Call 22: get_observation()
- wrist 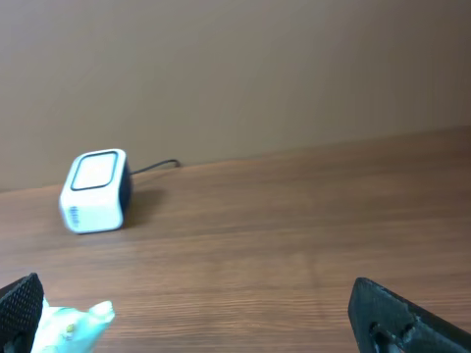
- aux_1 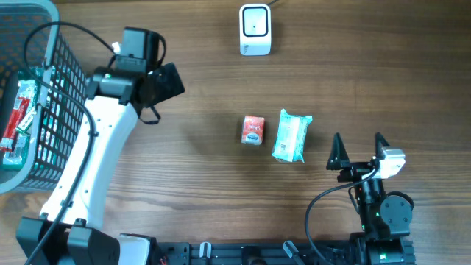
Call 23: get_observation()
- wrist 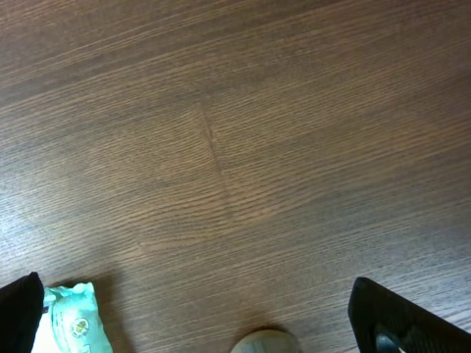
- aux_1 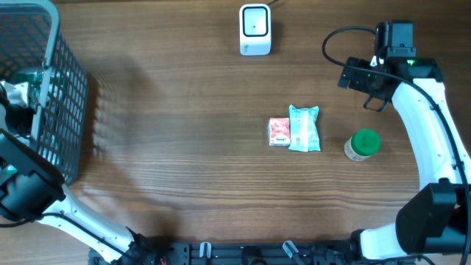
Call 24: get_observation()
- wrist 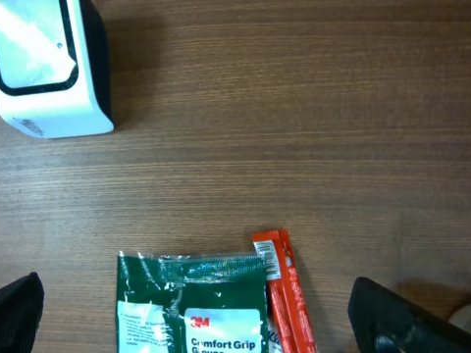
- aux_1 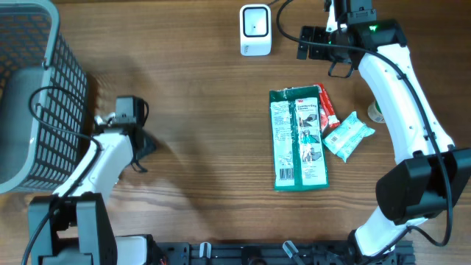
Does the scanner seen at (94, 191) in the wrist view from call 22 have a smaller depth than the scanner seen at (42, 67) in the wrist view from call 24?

Nope.

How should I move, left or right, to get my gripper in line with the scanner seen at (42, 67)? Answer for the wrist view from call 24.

Left.

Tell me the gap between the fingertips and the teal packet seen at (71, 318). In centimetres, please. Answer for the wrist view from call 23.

16.0 cm.

